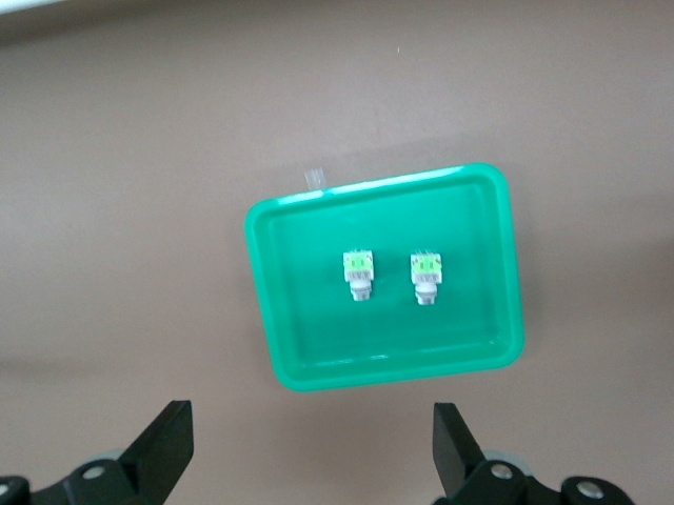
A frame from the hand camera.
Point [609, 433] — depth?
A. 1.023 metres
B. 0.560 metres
B. 0.560 metres

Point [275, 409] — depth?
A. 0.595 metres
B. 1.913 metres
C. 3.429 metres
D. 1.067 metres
A. 0.595 metres

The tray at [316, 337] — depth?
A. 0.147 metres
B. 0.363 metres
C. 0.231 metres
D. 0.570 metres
D. 0.570 metres

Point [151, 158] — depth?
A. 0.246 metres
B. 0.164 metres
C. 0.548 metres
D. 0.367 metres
C. 0.548 metres

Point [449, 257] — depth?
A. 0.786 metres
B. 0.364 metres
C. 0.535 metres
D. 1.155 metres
C. 0.535 metres

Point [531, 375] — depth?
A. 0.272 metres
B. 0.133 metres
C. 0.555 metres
C. 0.555 metres

